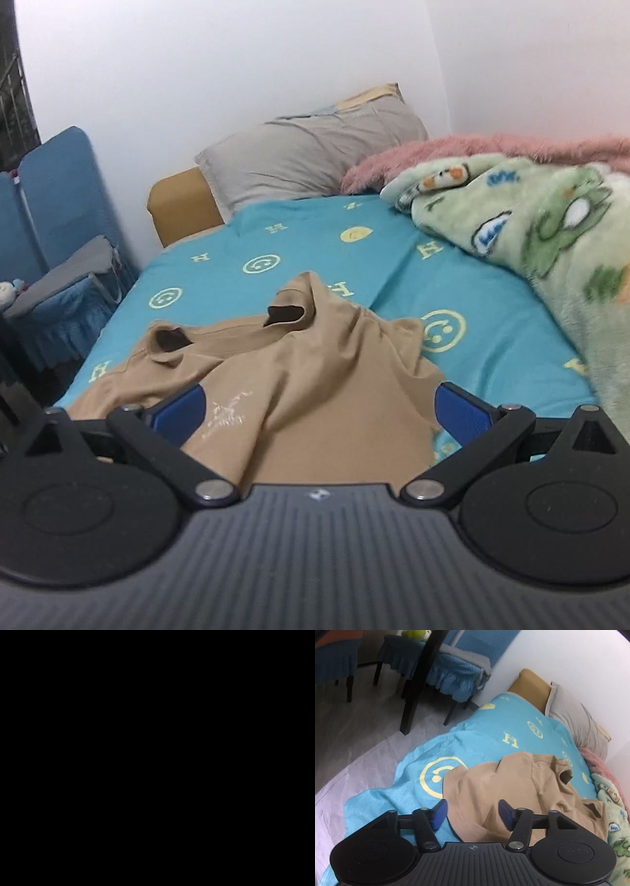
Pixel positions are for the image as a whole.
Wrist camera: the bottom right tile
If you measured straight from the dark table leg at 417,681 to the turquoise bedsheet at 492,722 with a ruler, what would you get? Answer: 15.5 inches
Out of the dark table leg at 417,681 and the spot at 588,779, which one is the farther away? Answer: the spot at 588,779
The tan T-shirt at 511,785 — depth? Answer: 8.7 inches
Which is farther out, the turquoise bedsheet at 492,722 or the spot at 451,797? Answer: the turquoise bedsheet at 492,722
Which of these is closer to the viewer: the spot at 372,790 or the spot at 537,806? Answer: the spot at 372,790
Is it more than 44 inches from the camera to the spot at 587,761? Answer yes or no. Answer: no
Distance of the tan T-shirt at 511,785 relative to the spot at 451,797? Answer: 3.9 inches
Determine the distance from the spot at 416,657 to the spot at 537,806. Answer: 36.8 inches
